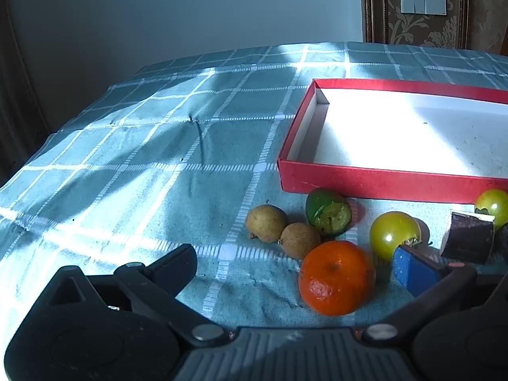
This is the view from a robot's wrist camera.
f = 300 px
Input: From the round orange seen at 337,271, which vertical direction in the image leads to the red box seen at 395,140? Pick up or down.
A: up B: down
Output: A
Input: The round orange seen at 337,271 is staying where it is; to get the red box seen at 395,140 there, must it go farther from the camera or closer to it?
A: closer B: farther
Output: A
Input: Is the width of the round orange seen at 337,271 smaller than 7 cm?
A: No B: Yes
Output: B
